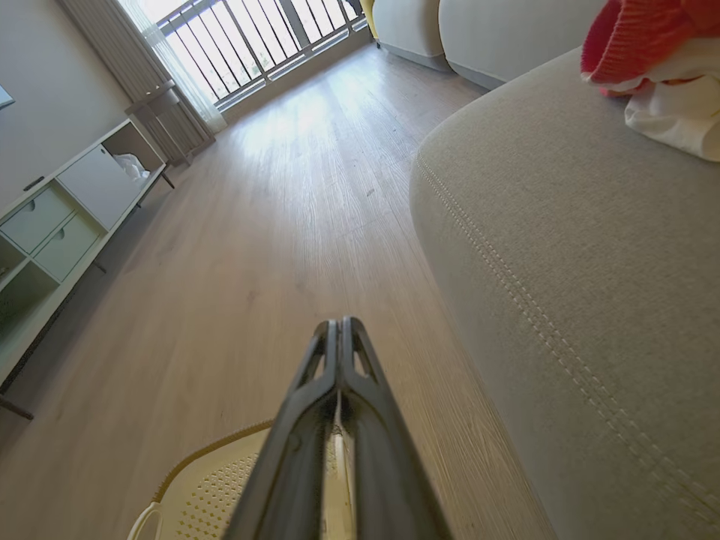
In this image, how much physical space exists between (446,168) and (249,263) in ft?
3.018

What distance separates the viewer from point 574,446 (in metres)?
0.195

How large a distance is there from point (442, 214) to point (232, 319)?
78.6 centimetres

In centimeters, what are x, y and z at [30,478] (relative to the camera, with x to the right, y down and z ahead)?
(-86.4, 55.0, 89.3)

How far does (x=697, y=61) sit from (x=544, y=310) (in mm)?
166

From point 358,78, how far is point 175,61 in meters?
1.630

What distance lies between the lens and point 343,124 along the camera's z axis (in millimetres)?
1796

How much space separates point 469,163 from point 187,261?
1.338m

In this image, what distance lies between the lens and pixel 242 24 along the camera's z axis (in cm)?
302.2

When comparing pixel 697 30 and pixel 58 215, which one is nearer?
pixel 697 30

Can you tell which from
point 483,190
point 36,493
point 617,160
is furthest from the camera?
point 36,493

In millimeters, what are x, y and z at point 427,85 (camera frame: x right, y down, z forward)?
(297, -814, 1652)

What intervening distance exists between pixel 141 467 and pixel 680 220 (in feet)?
3.126

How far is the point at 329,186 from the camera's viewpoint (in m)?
1.352

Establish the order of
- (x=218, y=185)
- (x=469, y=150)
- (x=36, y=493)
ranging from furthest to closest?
(x=218, y=185) > (x=36, y=493) > (x=469, y=150)

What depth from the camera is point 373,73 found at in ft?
7.320

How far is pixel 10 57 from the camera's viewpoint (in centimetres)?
199.2

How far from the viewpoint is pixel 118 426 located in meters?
0.887

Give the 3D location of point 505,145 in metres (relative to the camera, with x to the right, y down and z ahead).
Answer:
(0.129, -0.111, 0.339)

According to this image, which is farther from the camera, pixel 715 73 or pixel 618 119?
pixel 618 119

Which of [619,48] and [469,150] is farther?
[469,150]

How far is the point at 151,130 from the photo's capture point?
9.143 feet

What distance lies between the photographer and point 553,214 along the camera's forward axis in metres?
0.254
